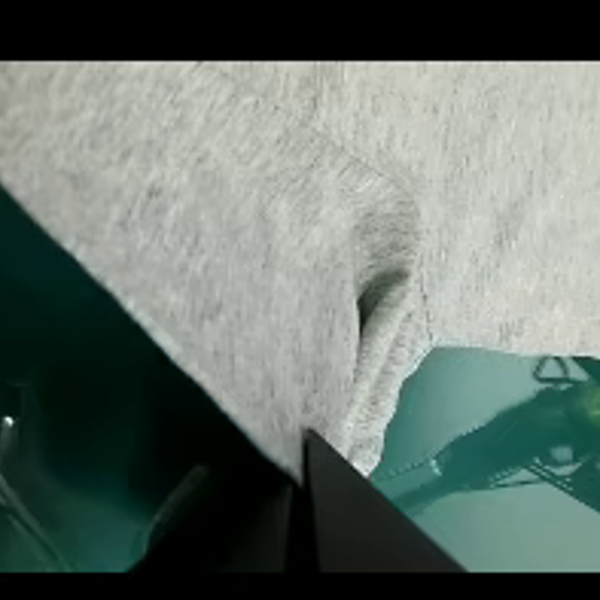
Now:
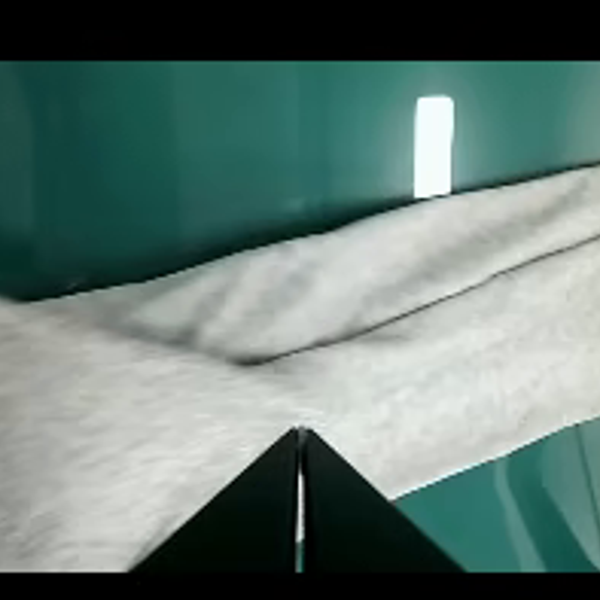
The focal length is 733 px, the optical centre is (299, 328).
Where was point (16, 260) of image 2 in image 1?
out of view
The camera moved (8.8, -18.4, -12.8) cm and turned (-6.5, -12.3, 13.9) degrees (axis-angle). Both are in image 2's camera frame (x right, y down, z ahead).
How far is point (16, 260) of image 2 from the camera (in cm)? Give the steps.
Match in image 1: out of view, so can't triangulate
Estimated depth ~ 26.2 cm
